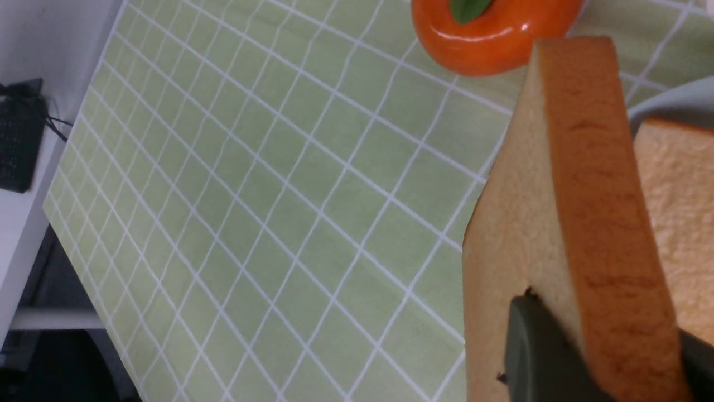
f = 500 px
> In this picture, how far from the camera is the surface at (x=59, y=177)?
It's roughly 76.1 centimeters from the lens.
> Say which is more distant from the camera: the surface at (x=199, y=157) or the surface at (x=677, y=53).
The surface at (x=199, y=157) is farther.
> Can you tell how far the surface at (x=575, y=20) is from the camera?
I'd say 27.7 centimeters.
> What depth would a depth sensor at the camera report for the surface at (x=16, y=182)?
79.6 centimeters from the camera.
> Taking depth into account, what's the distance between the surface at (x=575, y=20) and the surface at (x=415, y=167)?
I get 12.4 centimeters.
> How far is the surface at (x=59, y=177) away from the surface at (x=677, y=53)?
Just about 80.0 centimeters.
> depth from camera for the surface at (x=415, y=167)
The camera is 32.9 centimeters from the surface at (x=415, y=167).
